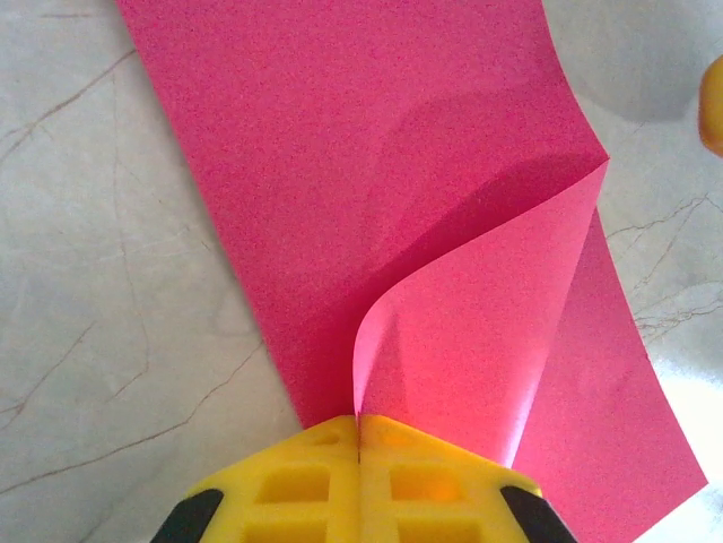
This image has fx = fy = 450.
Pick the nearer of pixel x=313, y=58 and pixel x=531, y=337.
pixel x=313, y=58
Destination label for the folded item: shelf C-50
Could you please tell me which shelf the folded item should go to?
Shelf C-50
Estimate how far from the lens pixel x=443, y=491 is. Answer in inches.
2.9
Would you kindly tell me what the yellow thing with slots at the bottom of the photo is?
It is the pair of fingers of a gripper.
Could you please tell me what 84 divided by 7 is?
12
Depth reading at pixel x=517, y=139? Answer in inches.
4.2
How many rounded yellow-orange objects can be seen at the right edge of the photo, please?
Just one.
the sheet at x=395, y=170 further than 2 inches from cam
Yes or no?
yes
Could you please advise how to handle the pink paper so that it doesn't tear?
Pinch lightly and move slowly.
